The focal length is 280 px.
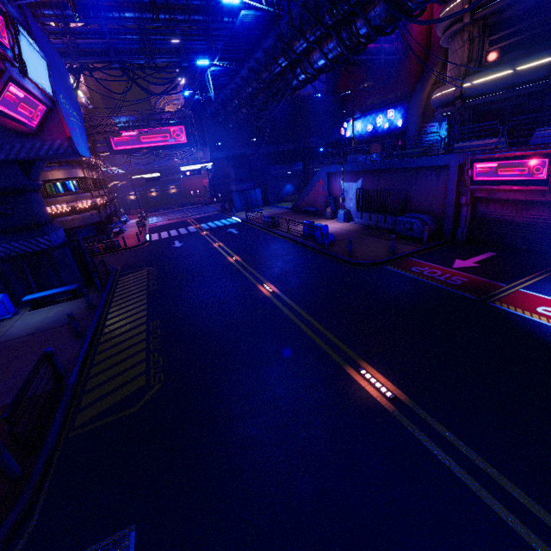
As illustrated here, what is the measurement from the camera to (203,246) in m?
23.6

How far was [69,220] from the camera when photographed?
92.2 ft

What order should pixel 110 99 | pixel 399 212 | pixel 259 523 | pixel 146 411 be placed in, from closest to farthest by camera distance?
pixel 259 523 < pixel 146 411 < pixel 399 212 < pixel 110 99

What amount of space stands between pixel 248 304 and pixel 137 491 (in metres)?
7.71

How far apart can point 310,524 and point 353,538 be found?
697mm

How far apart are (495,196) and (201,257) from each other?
18.2m

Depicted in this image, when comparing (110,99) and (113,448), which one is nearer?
(113,448)

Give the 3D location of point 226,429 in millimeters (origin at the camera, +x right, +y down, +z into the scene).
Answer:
(-1158, 3658, 6559)

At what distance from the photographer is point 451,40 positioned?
63.7 feet

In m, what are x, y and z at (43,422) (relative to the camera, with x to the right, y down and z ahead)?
(-6.04, 3.82, 7.17)

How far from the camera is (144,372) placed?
8.96 metres

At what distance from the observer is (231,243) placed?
23422 millimetres

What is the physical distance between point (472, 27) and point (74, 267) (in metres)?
28.5

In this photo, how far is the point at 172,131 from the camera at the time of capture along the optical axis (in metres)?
49.4

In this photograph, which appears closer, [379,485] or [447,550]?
[447,550]

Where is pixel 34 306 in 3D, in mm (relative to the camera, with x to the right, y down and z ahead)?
(-12870, 1635, 14734)

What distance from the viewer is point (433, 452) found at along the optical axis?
543cm

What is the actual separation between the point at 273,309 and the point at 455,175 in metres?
12.4

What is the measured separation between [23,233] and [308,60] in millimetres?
18923

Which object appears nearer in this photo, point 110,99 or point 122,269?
point 122,269

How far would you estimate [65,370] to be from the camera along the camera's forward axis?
931 cm

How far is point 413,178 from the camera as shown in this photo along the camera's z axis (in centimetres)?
1764

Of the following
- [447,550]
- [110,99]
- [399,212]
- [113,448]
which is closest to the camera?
[447,550]
